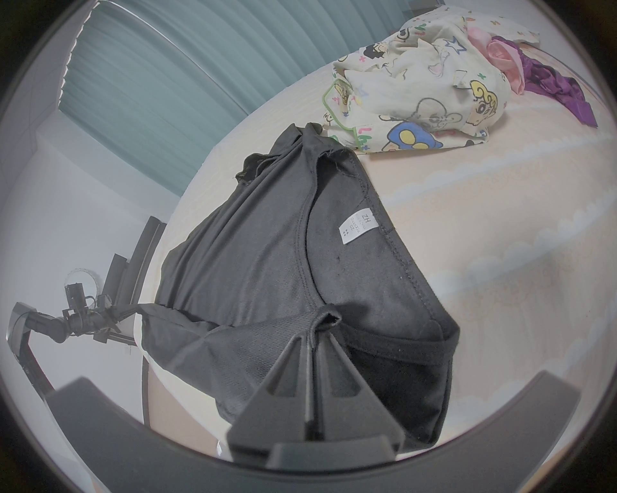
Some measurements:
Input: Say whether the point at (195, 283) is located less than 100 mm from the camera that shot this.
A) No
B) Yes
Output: A)
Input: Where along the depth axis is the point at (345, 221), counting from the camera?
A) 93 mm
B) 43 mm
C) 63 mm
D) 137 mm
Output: D)
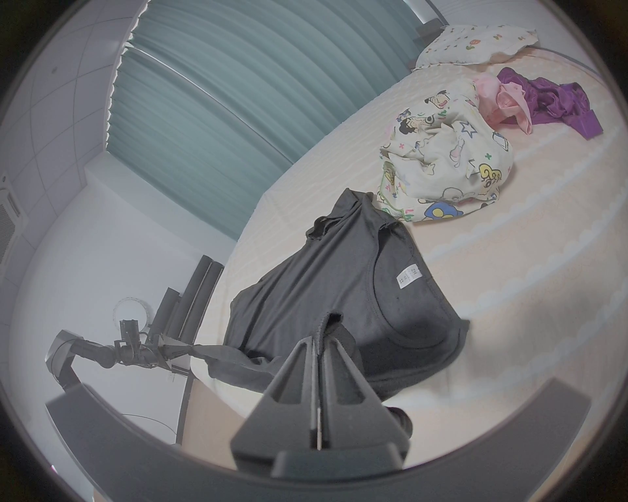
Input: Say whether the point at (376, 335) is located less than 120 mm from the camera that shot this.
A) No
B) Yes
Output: A)
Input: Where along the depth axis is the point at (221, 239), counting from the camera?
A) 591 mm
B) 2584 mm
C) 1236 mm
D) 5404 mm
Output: B)
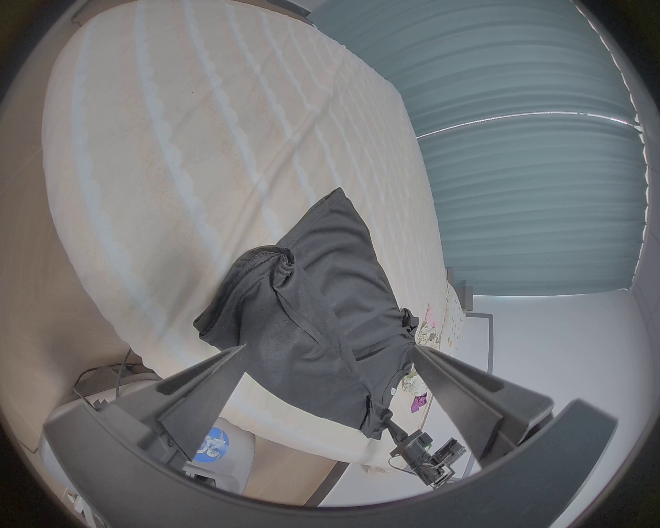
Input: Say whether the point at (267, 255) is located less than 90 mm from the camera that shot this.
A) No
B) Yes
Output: A)
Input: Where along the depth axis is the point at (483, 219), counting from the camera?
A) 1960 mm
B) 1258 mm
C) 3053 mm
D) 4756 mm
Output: B)
